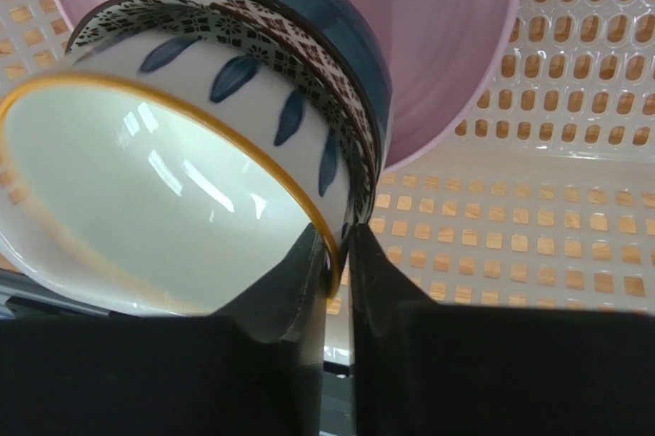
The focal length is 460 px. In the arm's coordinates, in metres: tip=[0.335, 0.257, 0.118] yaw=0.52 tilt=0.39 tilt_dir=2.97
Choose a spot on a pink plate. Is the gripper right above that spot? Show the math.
Pink plate: at (431, 18)
Where the gripper would land: (391, 107)
Offset right in the image ≈ 0.014 m
Offset up in the image ≈ 0.042 m
Image right, in the arm's axes = (cos(yaw), sin(yaw)) = (cos(0.52), sin(0.52)) = (0.868, 0.497)
Image up, in the arm's axes = (-sin(yaw), cos(yaw)) = (-0.497, 0.868)
Move = offset right · image right + offset up · image up = 0.014 · (0.868, 0.497) + 0.042 · (-0.497, 0.868) = (-0.009, 0.043) m
Goal = tip + move = (0.335, 0.257) + (-0.009, 0.043) = (0.326, 0.300) m
Length of the move = √((-0.009)² + 0.043²) = 0.044 m
Lined up (within 0.02 m)? 0.044 ≥ 0.02, so no
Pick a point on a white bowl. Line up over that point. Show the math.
White bowl: at (152, 201)
Where the gripper would land: (391, 107)
Offset right in the image ≈ -0.070 m
Offset up in the image ≈ -0.003 m
Image right, in the arm's axes = (cos(yaw), sin(yaw)) = (cos(0.52), sin(0.52)) = (0.868, 0.497)
Image up, in the arm's axes = (-sin(yaw), cos(yaw)) = (-0.497, 0.868)
Move = offset right · image right + offset up · image up = -0.070 · (0.868, 0.497) + (-0.003) · (-0.497, 0.868) = (-0.059, -0.037) m
Goal = tip + move = (0.335, 0.257) + (-0.059, -0.037) = (0.276, 0.220) m
Length of the move = √((-0.059)² + (-0.037)²) = 0.070 m
Lined up already (within 0.02 m)? 0.070 ≥ 0.02, so no
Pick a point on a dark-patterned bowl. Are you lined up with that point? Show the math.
Dark-patterned bowl: at (341, 40)
Where the gripper would land: (391, 107)
Offset right in the image ≈ -0.004 m
Offset up in the image ≈ 0.055 m
Image right, in the arm's axes = (cos(yaw), sin(yaw)) = (cos(0.52), sin(0.52)) = (0.868, 0.497)
Image up, in the arm's axes = (-sin(yaw), cos(yaw)) = (-0.497, 0.868)
Move = offset right · image right + offset up · image up = -0.004 · (0.868, 0.497) + 0.055 · (-0.497, 0.868) = (-0.031, 0.046) m
Goal = tip + move = (0.335, 0.257) + (-0.031, 0.046) = (0.304, 0.303) m
Length of the move = √((-0.031)² + 0.046²) = 0.055 m
Lined up (within 0.02 m)? 0.055 ≥ 0.02, so no
